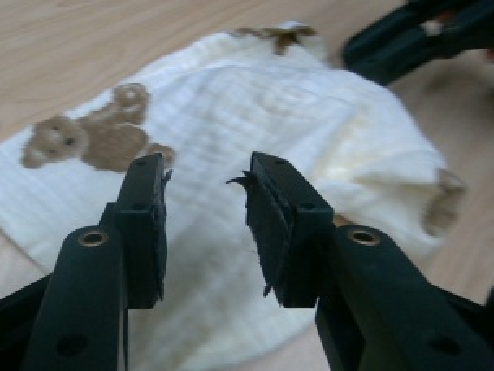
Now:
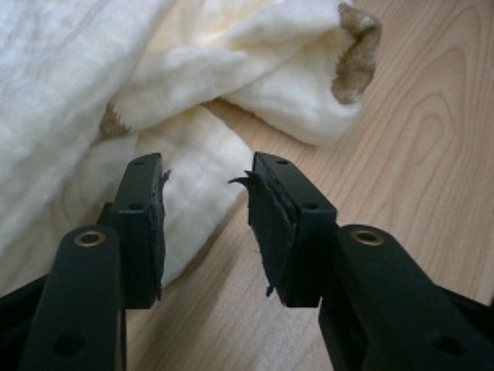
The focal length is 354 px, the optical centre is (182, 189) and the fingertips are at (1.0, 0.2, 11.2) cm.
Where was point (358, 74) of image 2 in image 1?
[443, 216]
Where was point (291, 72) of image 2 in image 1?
[391, 204]
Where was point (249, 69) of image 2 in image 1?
[362, 197]
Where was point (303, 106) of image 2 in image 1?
[396, 229]
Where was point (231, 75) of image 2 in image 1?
[350, 200]
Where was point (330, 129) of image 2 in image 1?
[415, 250]
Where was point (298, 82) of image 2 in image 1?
[395, 211]
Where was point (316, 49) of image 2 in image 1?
[411, 191]
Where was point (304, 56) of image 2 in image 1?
[402, 194]
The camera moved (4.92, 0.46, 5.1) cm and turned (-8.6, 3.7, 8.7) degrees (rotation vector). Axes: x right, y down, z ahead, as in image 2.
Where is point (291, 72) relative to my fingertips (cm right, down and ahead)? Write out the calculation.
Same point in image 1: (391, 204)
Lens distortion: small
Corrected for the turn = (391, 204) rotated by (8.6, -3.7, -8.7) degrees = (359, 122)
Shift in x = 359 - 291 = 68 px
Pixels from centre = 359 - 182 = 177 px
Depth = (focal length · move right - pixels from centre · move ahead) / shift = (354 · 4.92 - 177 · 5.1) / 68 = (1741.68 - 902.7) / 68 = 838.98 / 68 = 12.3 cm
Right of the camera = (x - centre x) · depth / focal length = (291 - 182) · 12.3 / 354 = 3.8 cm
Down from the camera = (y - centre y) · depth / focal length = (72 - 189) · 12.3 / 354 = -4.1 cm
Offset = (right, down, depth) - fingertips = (3.8, -4.1, 12.3) - (1.0, 0.2, 11.2) = (2.8, -4.3, 1.1) cm
If I closed now, would that point be between the fingertips? no
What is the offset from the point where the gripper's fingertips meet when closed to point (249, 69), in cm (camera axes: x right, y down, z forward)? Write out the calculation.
Same point in image 1: (362, 197)
Lens distortion: small
Corrected for the turn = (362, 197) rotated by (8.6, -3.7, -8.7) degrees = (331, 119)
Shift in x = 331 - 249 = 82 px
Pixels from centre = 331 - 182 = 149 px
Depth = (focal length · move right - pixels from centre · move ahead) / shift = (354 · 4.92 - 149 · 5.1) / 82 = (1741.68 - 759.9) / 82 = 981.78 / 82 = 12.0 cm
Right of the camera = (x - centre x) · depth / focal length = (249 - 182) · 12.0 / 354 = 2.3 cm
Down from the camera = (y - centre y) · depth / focal length = (69 - 189) · 12.0 / 354 = -4.1 cm
Offset = (right, down, depth) - fingertips = (2.3, -4.1, 12.0) - (1.0, 0.2, 11.2) = (1.3, -4.3, 0.8) cm
If I closed now, would that point be between the fingertips? no
